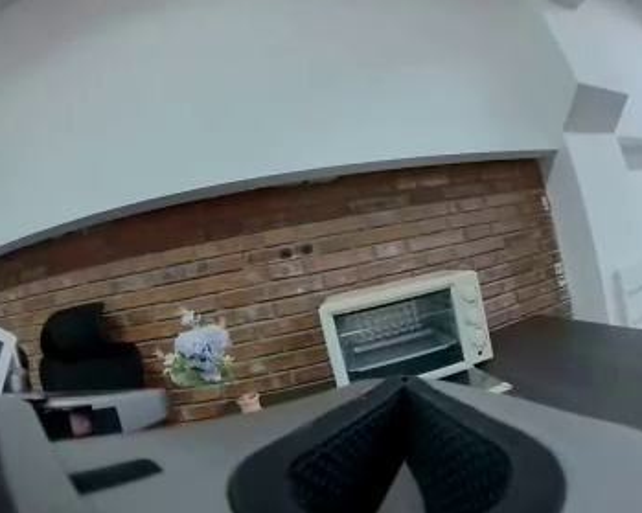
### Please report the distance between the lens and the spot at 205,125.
34.3 in

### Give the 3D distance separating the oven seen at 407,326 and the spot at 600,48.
61.1 in

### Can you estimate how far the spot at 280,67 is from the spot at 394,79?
16.0 in

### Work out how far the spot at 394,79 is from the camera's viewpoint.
34.0 in

